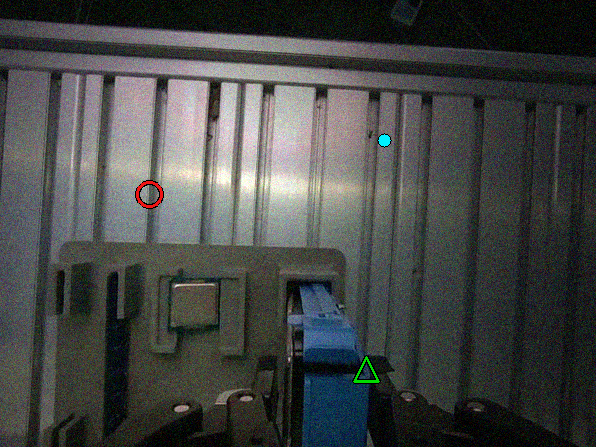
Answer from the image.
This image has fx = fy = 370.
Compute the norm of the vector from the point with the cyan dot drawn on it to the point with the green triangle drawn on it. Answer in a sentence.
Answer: From the point with the cyan dot drawn on it to the point with the green triangle drawn on it it is 19.9 cm.
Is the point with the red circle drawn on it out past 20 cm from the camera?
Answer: Yes
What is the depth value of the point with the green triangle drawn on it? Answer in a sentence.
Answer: Looking through the camera, the point with the green triangle drawn on it is about 11.8 cm away.
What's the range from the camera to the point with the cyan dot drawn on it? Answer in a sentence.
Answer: The camera sees the point with the cyan dot drawn on it at a depth of 27.7 cm.
